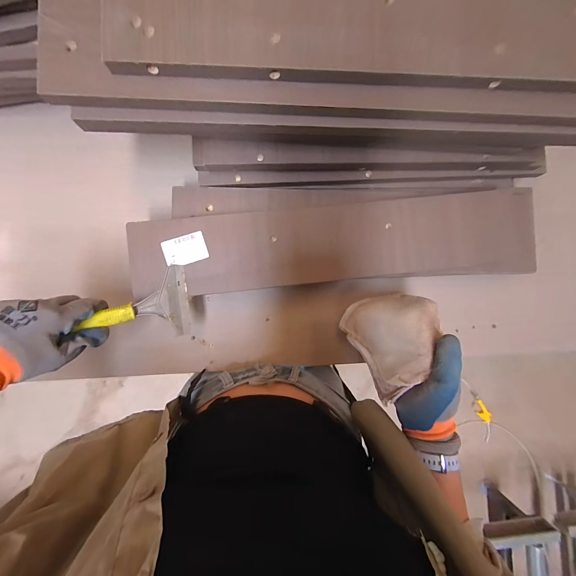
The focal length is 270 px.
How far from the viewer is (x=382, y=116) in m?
0.332

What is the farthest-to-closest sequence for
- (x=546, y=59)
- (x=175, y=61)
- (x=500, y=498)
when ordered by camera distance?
(x=500, y=498)
(x=546, y=59)
(x=175, y=61)

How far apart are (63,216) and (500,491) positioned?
2.211 meters

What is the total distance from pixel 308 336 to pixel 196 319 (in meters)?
0.197

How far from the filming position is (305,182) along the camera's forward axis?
0.438 metres

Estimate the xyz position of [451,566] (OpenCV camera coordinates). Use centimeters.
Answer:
(13.0, 22.1, 21.6)

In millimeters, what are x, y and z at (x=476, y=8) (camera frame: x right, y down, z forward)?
(211, -313, 305)

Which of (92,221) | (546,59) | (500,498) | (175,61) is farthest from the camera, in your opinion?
(500,498)

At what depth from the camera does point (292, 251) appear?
41.0 centimetres

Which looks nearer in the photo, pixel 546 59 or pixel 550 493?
pixel 546 59

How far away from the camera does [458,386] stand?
12.12 inches

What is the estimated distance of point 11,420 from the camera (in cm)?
131.9

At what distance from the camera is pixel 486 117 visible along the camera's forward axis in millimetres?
340

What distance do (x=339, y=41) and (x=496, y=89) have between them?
0.633 ft

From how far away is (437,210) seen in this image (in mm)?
444

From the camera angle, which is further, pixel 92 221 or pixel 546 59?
pixel 92 221

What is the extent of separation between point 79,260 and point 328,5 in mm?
501

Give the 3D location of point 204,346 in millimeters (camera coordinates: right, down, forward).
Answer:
(-145, 101, 472)

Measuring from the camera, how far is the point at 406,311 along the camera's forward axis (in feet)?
1.233

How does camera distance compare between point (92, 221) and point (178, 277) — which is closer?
point (178, 277)

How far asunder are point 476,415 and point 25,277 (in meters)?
1.913

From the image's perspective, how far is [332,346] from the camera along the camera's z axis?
490 mm

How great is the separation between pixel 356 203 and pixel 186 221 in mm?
260
